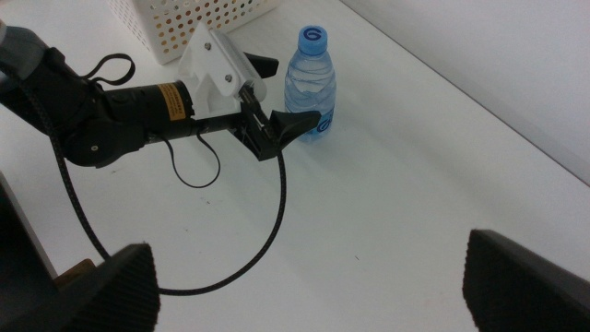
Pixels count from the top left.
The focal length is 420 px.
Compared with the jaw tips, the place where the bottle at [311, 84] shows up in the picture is higher.
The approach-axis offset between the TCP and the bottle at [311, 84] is 39.0 centimetres.
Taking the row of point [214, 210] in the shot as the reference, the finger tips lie below it.
